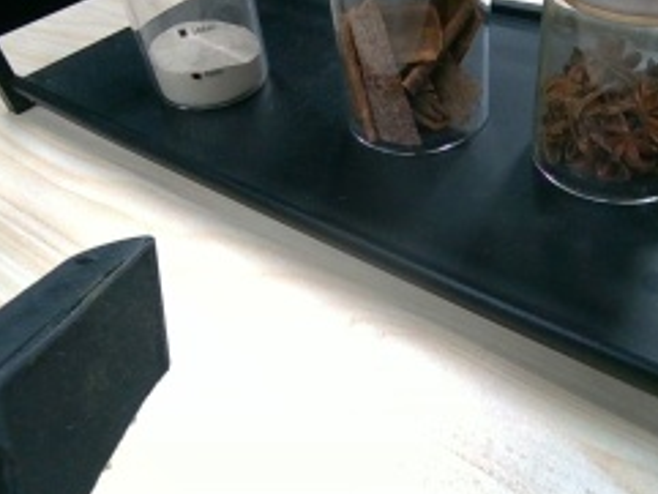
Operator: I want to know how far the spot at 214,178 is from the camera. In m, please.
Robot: 0.250
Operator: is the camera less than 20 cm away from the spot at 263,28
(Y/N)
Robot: N
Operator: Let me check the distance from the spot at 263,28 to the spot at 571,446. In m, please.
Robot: 0.286
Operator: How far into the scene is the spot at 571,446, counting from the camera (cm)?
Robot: 16.2
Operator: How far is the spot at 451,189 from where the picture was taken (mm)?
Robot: 229
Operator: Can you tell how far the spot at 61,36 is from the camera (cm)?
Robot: 40.7
